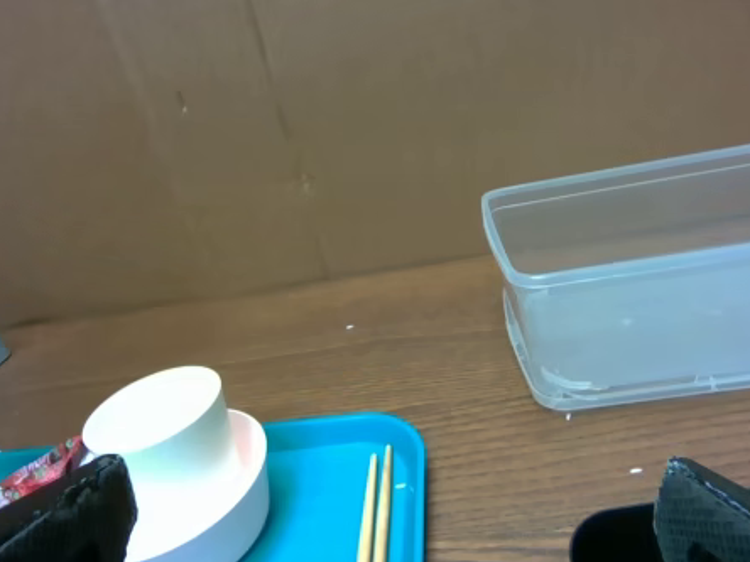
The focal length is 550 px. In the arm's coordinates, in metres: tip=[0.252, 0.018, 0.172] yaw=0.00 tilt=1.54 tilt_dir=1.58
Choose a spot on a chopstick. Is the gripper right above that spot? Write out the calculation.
Chopstick: pixel (372, 551)
Going straight down, the gripper lands: below the image
Gap right in the image ≈ -0.049 m
Gap up in the image ≈ 0.132 m
Image right, in the arm's axes = (cos(yaw), sin(yaw)) = (cos(0.00), sin(0.00)) = (1.000, 0.000)
Image up, in the arm's axes = (-sin(yaw), cos(yaw)) = (0.000, 1.000)
Move = gap right × image right + gap up × image up = -0.049 × (1.000, 0.000) + 0.132 × (0.000, 1.000) = (-0.049, 0.132) m
Goal = tip + move = (0.252, 0.018) + (-0.049, 0.132) = (0.203, 0.150) m
Distance to move = √((-0.049)² + 0.132²) = 0.141 m
Lined up (within 0.02 m)? 0.141 ≥ 0.02, so no
